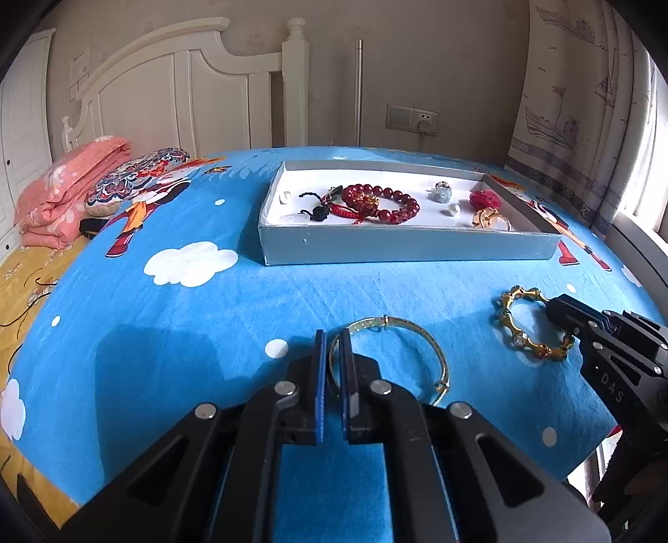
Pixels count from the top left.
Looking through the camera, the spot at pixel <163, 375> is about one hundred eleven millimetres away.
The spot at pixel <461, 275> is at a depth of one hundred eighty-three millimetres.
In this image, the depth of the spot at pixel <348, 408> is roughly seventy-two millimetres.
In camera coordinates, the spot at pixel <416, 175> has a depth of three hundred twelve millimetres.
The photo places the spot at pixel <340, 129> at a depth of seven hundred seventy-seven millimetres.
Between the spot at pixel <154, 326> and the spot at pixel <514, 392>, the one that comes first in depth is the spot at pixel <514, 392>.
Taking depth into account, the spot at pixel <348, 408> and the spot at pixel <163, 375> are one hundred six millimetres apart.
